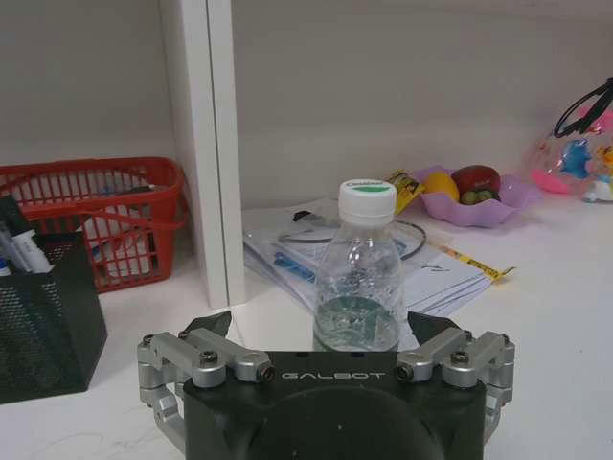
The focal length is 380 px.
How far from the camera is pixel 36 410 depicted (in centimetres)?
27.7

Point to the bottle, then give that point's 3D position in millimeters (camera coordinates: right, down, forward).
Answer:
(357, 273), at (31, 23, 212)

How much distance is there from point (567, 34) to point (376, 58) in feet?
1.440

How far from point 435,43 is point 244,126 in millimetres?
358

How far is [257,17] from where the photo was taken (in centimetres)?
51.4

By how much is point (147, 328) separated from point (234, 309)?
0.087 meters

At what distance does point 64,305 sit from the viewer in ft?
0.872

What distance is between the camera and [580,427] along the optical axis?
0.276 metres

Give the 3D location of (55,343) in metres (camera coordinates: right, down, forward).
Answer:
(-0.180, 0.080, 0.271)

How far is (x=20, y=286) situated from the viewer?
24.7 cm

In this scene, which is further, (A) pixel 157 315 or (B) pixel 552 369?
(A) pixel 157 315

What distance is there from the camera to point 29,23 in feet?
1.396

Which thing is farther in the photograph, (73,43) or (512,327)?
(73,43)

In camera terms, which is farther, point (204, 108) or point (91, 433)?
point (204, 108)

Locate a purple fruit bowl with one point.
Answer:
(475, 195)

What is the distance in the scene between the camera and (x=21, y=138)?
465mm

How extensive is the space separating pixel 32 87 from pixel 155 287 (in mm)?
286

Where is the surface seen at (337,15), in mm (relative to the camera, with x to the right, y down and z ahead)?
(53, -322, 552)

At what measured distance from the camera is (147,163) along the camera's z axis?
1.698ft
